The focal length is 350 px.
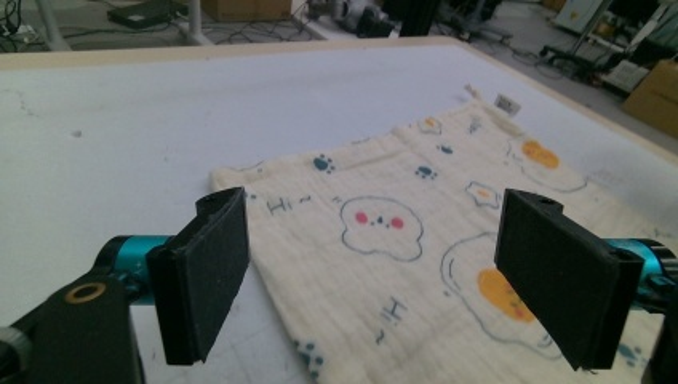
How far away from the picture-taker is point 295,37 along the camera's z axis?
2.19 metres

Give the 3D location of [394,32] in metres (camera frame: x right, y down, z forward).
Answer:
(0.371, -1.077, 2.338)

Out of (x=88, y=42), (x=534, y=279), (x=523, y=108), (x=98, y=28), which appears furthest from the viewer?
(x=98, y=28)

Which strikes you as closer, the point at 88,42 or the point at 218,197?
the point at 218,197

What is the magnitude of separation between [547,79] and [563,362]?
314.7 cm

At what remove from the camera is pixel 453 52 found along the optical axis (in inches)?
20.33

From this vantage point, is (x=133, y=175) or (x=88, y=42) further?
(x=88, y=42)

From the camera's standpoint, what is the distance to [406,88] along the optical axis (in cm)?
37.9

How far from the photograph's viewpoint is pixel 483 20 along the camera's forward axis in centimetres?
347.0

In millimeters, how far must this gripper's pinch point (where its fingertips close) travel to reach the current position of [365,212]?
109

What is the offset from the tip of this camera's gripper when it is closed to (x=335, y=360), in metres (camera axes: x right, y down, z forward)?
(-0.011, 0.066, 0.036)

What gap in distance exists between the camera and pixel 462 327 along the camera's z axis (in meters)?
0.17

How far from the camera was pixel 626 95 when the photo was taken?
2.78 m

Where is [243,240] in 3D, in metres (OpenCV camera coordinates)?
(-0.026, 0.013, 0.095)

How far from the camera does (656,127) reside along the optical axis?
2.44m

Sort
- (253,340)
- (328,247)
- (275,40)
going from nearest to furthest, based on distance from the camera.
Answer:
(253,340)
(328,247)
(275,40)

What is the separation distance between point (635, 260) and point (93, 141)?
0.861 feet

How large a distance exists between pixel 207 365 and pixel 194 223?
89 mm

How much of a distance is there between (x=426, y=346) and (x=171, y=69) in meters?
0.29

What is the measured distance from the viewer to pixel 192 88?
0.29 meters

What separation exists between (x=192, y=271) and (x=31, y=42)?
6.514 feet

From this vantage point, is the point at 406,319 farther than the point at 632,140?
No

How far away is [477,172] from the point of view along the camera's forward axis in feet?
0.94

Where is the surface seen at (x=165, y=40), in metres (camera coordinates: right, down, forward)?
(-0.898, -0.782, 1.781)

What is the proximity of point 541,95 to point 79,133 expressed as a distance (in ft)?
1.67

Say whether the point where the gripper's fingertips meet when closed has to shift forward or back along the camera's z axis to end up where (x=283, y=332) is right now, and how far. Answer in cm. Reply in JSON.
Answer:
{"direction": "forward", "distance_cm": 4.1}

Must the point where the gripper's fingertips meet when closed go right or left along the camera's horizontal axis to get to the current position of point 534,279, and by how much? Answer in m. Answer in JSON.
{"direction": "right", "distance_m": 0.037}
